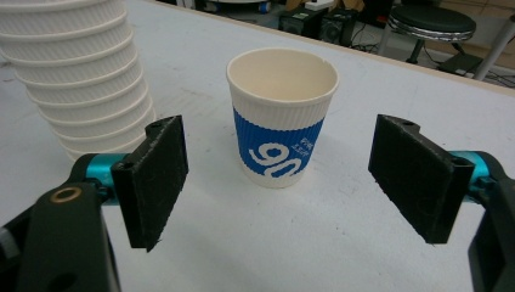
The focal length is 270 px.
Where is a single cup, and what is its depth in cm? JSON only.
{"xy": [282, 116], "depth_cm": 15.9}
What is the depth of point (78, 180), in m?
0.078
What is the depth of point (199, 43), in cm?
45.3
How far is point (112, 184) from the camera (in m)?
0.077
